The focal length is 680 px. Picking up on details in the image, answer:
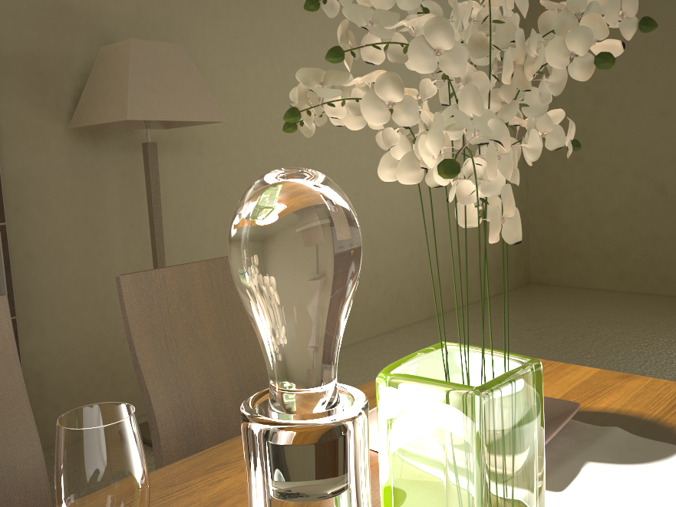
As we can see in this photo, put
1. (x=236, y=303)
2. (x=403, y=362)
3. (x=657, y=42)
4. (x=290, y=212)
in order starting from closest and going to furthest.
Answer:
(x=290, y=212) → (x=403, y=362) → (x=236, y=303) → (x=657, y=42)

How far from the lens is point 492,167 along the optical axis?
0.46m

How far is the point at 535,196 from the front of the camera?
6381 millimetres

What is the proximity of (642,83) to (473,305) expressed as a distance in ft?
7.59

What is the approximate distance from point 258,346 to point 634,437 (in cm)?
89

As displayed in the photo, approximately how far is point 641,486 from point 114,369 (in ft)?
9.51

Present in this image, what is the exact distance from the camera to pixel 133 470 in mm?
561

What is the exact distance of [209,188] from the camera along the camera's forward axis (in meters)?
3.70

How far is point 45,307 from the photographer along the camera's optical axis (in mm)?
3080

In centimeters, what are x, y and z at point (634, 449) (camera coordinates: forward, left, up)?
(98, -43, -28)

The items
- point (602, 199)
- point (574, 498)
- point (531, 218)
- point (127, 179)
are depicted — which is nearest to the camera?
point (574, 498)

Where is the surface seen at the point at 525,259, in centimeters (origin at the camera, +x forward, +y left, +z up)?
(644, -179, -6)

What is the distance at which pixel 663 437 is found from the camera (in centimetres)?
103

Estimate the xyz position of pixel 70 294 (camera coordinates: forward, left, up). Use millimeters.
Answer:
(3163, 1233, -188)

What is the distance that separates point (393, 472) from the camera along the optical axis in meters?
0.61

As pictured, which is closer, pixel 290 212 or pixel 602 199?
pixel 290 212

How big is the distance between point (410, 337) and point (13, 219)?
2737 millimetres

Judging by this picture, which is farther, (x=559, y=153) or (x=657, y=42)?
(x=559, y=153)

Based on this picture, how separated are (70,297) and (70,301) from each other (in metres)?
0.02

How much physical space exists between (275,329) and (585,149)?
624cm

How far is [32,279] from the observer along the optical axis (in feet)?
9.94

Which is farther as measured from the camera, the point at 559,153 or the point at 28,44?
the point at 559,153

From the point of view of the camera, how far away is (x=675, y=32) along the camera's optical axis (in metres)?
5.38
